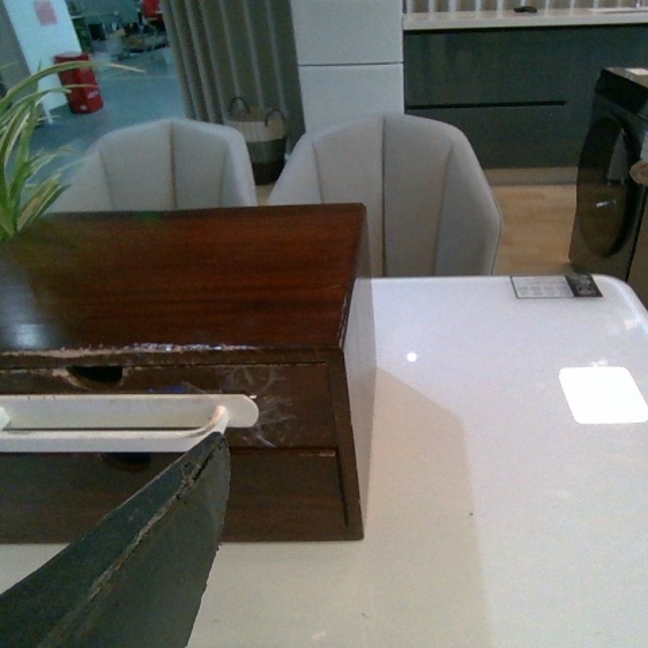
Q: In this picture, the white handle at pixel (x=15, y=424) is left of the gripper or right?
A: Left
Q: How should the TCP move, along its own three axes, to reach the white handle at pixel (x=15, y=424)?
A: Left by 28.1 cm, down by 17.5 cm, forward by 21.3 cm
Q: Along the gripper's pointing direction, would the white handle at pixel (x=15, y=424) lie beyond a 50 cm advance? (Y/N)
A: N
